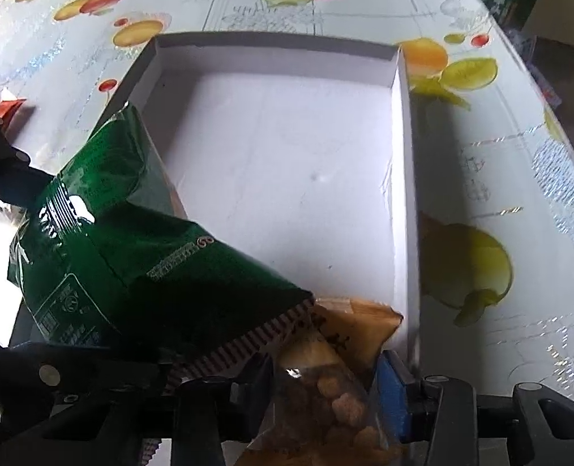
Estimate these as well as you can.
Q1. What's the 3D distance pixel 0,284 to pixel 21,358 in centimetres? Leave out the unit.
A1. 18.1

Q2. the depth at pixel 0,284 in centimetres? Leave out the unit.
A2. 23.5

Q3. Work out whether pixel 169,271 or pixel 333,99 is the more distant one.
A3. pixel 333,99

